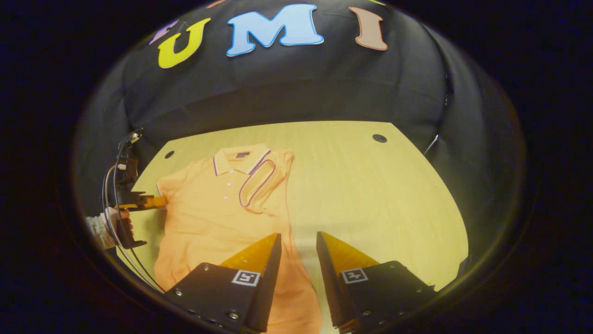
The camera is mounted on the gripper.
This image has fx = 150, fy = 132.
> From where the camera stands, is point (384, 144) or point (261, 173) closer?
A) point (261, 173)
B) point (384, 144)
A)
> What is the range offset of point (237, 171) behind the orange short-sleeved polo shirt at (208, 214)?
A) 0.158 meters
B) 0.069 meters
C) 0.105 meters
C)
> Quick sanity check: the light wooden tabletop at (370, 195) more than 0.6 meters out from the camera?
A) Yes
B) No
B)
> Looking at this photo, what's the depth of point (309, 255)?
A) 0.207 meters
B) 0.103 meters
A)
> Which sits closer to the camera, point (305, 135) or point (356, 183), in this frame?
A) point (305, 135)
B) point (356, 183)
B)
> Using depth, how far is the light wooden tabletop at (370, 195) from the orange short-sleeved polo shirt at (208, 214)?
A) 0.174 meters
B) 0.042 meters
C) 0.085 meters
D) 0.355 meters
D)
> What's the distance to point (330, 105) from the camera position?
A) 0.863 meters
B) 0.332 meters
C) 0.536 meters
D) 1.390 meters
C)
